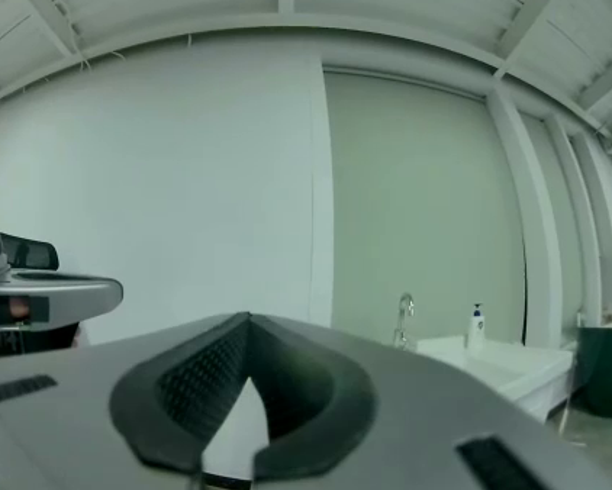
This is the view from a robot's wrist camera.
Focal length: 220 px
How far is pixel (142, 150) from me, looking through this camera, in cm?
88.9 centimeters
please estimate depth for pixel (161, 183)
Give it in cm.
88.1 centimeters
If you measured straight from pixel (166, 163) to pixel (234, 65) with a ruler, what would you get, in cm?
76.3 centimeters
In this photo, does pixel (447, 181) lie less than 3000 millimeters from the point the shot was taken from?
yes
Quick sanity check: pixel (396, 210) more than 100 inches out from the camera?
no
